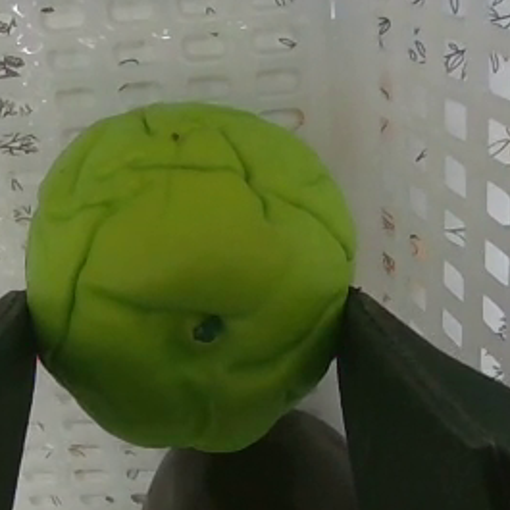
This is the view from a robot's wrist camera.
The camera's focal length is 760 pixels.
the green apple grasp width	5 cm.
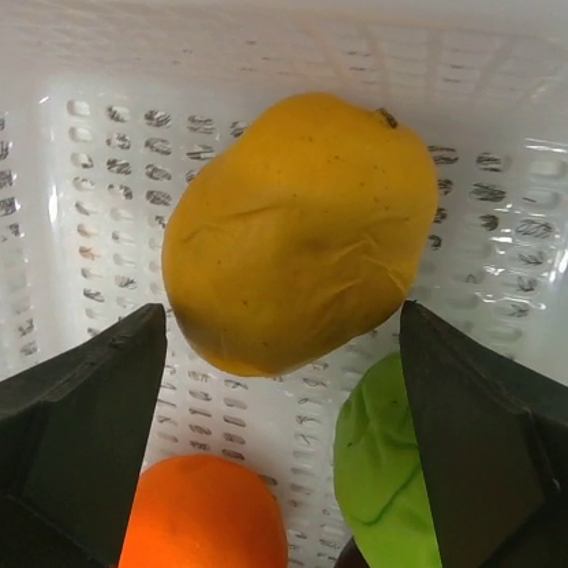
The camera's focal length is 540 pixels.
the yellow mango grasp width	8 cm.
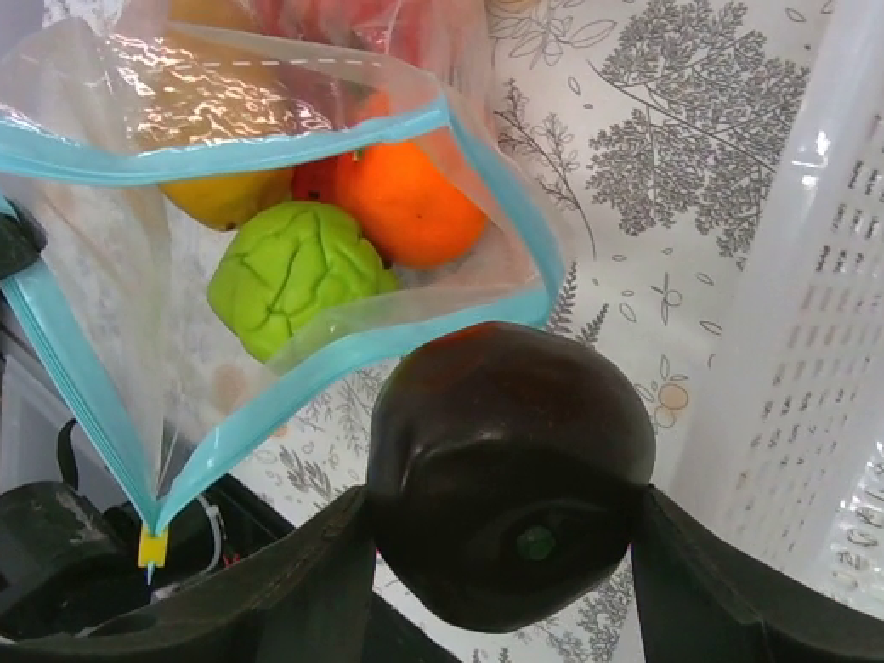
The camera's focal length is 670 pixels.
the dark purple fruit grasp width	5 cm.
